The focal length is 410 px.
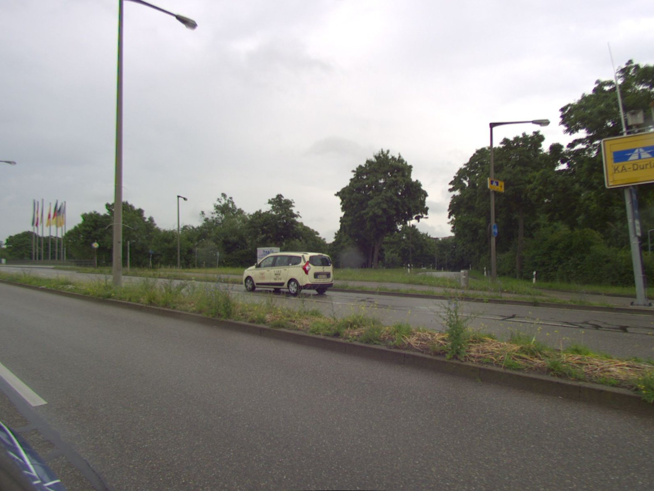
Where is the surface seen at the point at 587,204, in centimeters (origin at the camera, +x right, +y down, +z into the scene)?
(1580, -239, 2411)

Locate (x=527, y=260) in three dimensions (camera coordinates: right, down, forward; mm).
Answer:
(16190, 1142, 32331)

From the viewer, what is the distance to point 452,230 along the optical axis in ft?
231

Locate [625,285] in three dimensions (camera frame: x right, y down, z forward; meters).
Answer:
(18.12, 2.36, 24.08)

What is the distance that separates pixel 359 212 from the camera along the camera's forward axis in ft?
153

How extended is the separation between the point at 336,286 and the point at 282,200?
128 feet

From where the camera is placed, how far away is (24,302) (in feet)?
47.6

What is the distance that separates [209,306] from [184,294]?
2.74m

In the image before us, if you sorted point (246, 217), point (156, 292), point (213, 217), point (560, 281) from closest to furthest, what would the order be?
point (156, 292) < point (560, 281) < point (246, 217) < point (213, 217)

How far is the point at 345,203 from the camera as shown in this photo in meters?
47.9

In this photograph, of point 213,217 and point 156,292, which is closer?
point 156,292

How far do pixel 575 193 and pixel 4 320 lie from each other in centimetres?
2833

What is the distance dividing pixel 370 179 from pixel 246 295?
39.4 metres

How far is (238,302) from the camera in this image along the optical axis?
8.59 meters

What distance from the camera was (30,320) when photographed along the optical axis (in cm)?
1013

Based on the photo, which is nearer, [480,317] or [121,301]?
[480,317]

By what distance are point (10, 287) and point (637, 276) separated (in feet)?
109

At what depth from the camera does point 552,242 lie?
95.5ft

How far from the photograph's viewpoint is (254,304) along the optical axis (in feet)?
28.2

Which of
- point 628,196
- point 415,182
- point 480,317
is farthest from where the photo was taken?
point 415,182

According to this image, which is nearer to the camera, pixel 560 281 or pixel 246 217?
pixel 560 281

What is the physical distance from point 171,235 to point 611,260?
5205 centimetres

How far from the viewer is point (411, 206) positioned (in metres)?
44.6
